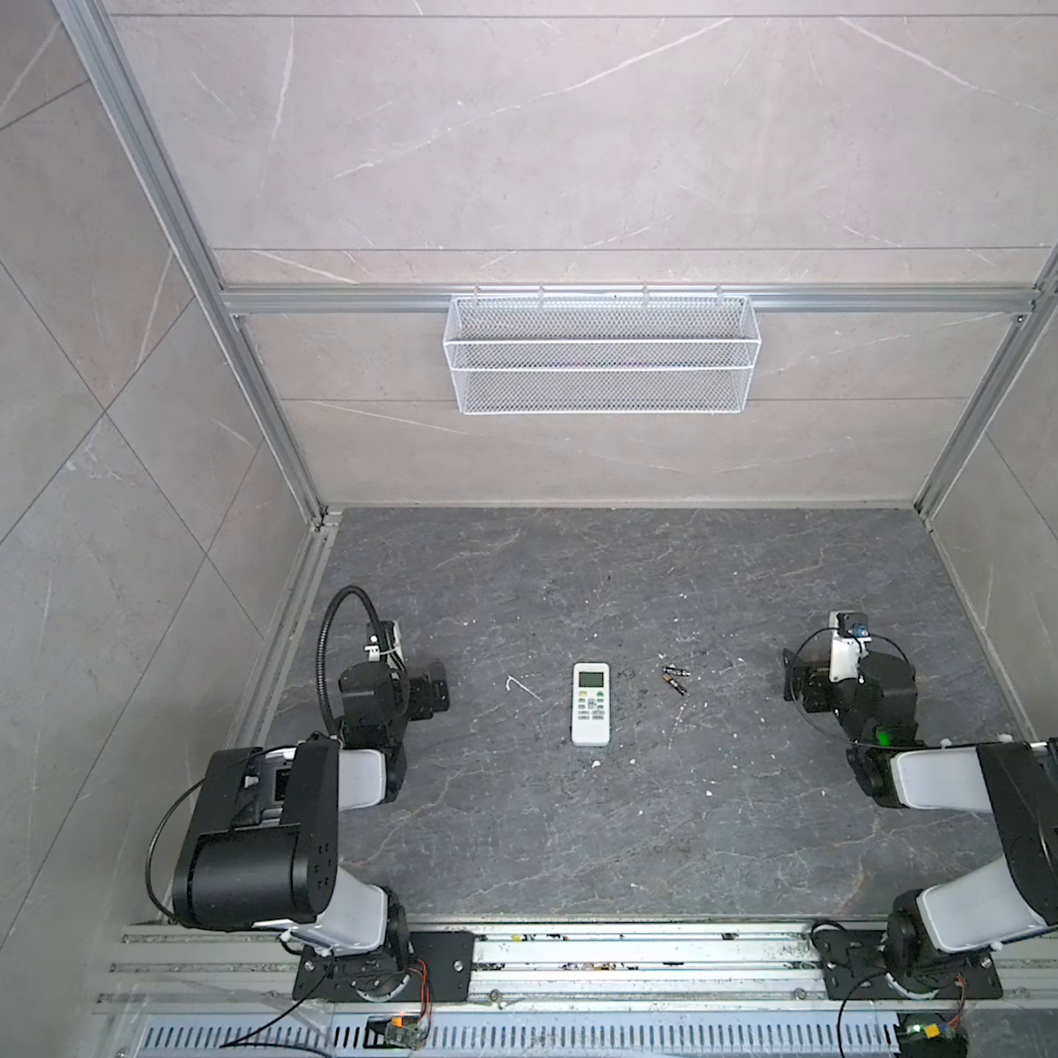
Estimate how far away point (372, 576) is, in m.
1.133
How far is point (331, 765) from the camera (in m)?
0.508
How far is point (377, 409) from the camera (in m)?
1.088
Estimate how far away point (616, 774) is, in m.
0.901
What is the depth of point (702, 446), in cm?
116.9
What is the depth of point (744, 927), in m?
0.787
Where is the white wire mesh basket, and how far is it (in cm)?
(525, 365), 89.6 cm
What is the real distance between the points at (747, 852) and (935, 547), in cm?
73.1
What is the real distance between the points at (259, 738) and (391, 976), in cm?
42.7
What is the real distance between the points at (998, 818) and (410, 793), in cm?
69.7
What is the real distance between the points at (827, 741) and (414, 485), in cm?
84.9
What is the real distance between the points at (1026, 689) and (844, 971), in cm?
55.3
